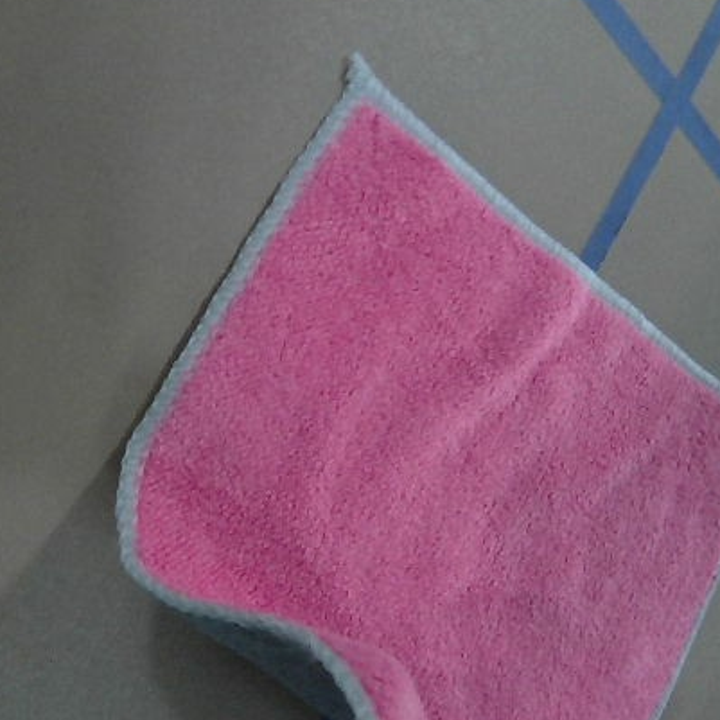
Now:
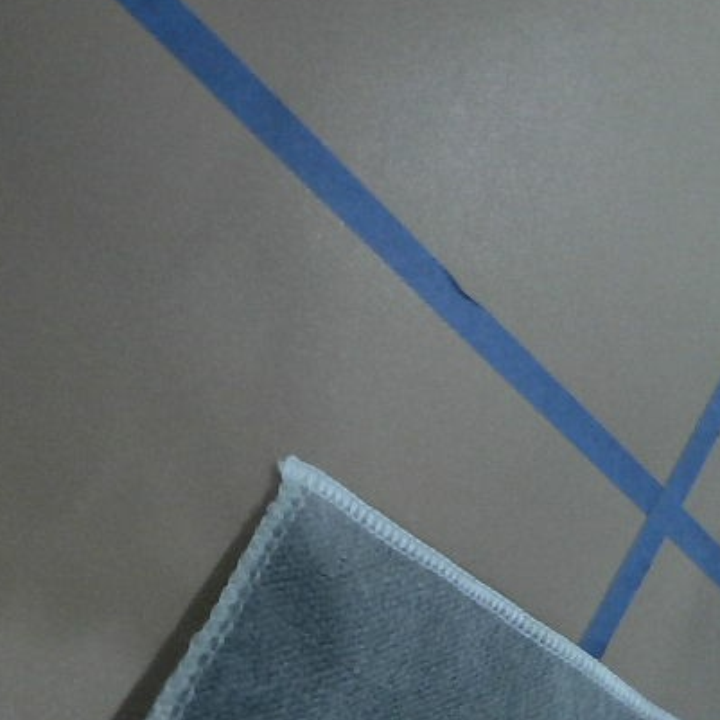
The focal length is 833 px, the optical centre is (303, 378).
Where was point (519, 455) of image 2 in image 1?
[556, 28]
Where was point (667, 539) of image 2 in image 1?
[677, 128]
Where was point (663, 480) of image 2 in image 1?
[675, 71]
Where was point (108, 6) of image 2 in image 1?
out of view
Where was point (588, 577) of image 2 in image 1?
[612, 150]
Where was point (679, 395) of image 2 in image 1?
out of view
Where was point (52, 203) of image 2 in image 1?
out of view
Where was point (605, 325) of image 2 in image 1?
out of view
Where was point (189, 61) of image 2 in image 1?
out of view
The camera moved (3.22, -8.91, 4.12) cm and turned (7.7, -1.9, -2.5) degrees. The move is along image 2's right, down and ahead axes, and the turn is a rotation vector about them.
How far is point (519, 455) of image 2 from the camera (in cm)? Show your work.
Same point in image 1: (556, 28)
Lens distortion: small
With the camera's turn undone = (556, 28) rotated by (-7.7, 1.9, 2.5) degrees = (587, 162)
Parallax in y = 162 - 455 = -293 px
Pixels from centre = 162 - 378 = -216 px
Depth = (focal length * move down - pixels from centre * move ahead) / parallax = (833 * (-8.91) - (-216) * 4.12) / (-293) = (-7422.03 - (-889.92)) / (-293) = -6532.11 / (-293) = 22.3 cm
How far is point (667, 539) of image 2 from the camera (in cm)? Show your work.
Same point in image 1: (677, 128)
Lens distortion: small
With the camera's turn undone = (677, 128) rotated by (-7.7, 1.9, 2.5) degrees = (707, 260)
Parallax in y = 260 - 539 = -279 px
Pixels from centre = 260 - 378 = -118 px
Depth = (focal length * move down - pixels from centre * move ahead) / parallax = (833 * (-8.91) - (-118) * 4.12) / (-279) = (-7422.03 - (-486.16)) / (-279) = -6935.87 / (-279) = 24.9 cm
